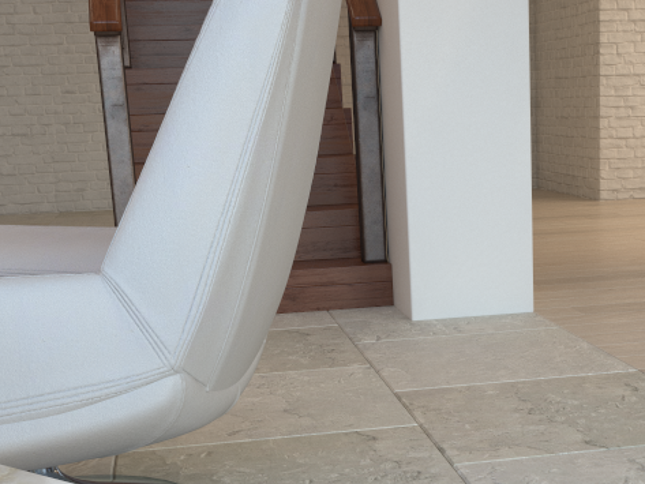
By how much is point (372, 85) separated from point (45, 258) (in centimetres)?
219

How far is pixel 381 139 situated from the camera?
451 cm

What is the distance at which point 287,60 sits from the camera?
6.11 feet

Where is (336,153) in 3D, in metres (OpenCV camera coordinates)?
(0.06, -0.37, 5.19)

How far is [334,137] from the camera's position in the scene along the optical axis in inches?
204

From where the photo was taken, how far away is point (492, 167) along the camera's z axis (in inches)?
164

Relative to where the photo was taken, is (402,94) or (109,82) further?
(109,82)

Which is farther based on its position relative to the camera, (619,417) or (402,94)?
(402,94)

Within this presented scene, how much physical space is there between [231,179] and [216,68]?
0.52 feet

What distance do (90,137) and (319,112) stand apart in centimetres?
782

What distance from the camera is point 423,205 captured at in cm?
414

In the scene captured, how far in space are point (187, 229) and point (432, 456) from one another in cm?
96

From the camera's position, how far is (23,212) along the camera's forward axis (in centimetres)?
973

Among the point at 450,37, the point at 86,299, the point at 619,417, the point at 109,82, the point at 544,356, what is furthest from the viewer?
the point at 109,82

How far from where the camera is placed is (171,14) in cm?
580

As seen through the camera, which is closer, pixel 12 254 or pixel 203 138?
pixel 203 138

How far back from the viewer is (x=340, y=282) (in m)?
4.49

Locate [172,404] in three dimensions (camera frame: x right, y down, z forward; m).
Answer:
(-0.23, 0.25, 1.82)

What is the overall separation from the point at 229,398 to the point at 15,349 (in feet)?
1.43

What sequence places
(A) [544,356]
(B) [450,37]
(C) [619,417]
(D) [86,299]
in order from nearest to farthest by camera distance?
(D) [86,299] → (C) [619,417] → (A) [544,356] → (B) [450,37]

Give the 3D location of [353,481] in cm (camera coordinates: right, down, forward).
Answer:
(6, 48, 238)

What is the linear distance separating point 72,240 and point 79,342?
2.63ft

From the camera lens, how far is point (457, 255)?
4176mm
